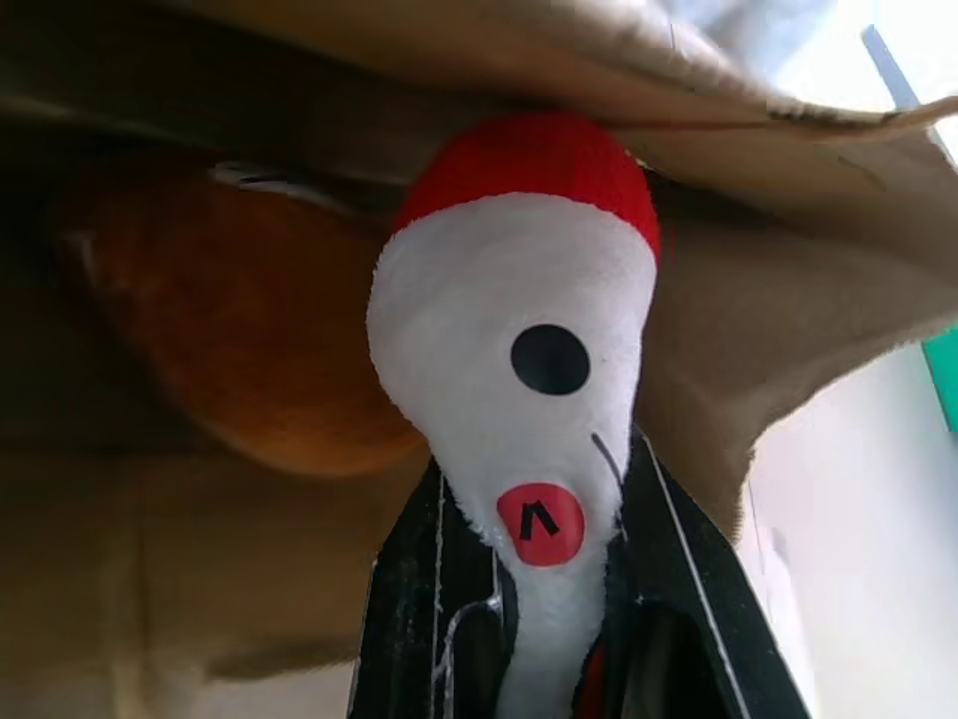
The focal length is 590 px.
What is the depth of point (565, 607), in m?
0.064
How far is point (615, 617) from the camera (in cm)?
6.2
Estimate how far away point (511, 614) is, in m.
0.063
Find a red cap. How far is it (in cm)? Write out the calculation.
Position in the image: (535, 159)
Edge pixels: (428, 166), (647, 187)
Size in the image = sqrt((647 - 428)**2 + (187 - 166)**2) = 220 px
True size ~ 3.0 cm
Depth = focal length * true size / size in the image = 590 * 3.0 / 220 = 8.0 cm
